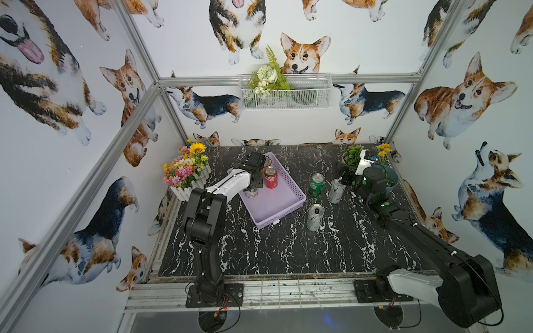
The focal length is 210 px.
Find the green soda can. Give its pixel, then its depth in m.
(316, 185), 0.956 m
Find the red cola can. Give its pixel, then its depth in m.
(271, 172), 0.975 m
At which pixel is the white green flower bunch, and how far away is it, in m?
(268, 78), 0.792 m
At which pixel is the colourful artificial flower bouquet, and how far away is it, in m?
(181, 173), 0.893 m
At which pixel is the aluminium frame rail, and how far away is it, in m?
(152, 297), 0.761 m
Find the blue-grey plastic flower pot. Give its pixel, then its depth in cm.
(392, 178), 98.3 cm
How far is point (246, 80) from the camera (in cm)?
92.2
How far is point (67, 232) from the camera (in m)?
0.501
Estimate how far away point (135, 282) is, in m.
0.795
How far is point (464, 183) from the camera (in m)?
0.766
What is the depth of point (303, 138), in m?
1.258
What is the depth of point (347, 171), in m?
0.723
